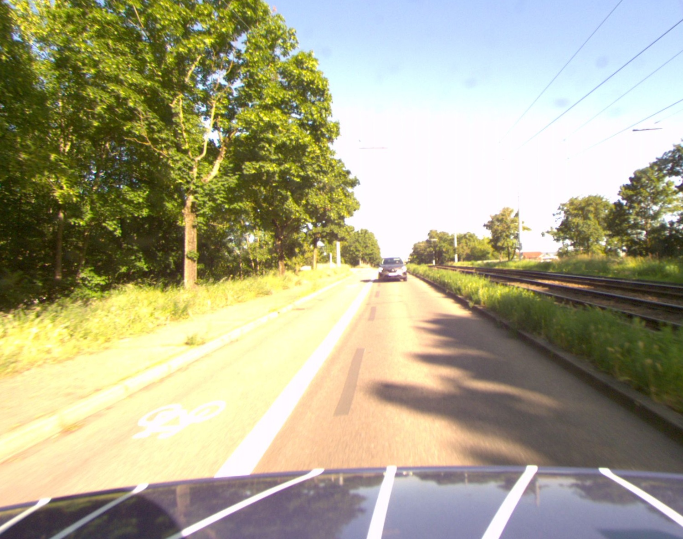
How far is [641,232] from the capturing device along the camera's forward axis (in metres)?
35.5

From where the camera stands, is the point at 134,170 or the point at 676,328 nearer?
the point at 676,328

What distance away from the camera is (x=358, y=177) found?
24.5 metres

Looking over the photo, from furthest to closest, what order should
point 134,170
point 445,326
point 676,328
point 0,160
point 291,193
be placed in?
point 134,170 > point 291,193 > point 0,160 > point 445,326 > point 676,328

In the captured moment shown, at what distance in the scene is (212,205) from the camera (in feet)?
47.2

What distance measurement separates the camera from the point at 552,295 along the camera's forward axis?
526 inches

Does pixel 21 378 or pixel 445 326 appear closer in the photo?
pixel 21 378

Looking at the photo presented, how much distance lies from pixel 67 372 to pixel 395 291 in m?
14.1

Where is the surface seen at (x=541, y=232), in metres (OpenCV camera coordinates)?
(28.90, -5.33, 56.21)

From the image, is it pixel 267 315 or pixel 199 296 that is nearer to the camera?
pixel 267 315

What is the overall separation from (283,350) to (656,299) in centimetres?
1050

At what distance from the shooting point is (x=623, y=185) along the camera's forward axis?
36191mm

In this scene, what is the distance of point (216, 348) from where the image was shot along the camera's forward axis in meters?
8.27

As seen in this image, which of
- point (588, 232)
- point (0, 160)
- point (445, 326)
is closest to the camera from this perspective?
point (445, 326)

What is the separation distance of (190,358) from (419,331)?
14.9ft

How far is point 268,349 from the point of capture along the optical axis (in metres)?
8.31

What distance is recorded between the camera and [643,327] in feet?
22.8

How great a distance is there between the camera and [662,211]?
3386 cm

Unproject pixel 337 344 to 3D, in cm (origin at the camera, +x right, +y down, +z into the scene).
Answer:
(-3, 146, 819)

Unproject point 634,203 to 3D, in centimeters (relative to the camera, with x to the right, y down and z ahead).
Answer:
(2856, -641, 3692)

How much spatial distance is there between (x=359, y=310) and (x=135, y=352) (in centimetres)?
654

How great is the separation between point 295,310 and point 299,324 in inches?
130

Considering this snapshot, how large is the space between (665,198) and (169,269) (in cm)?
4021
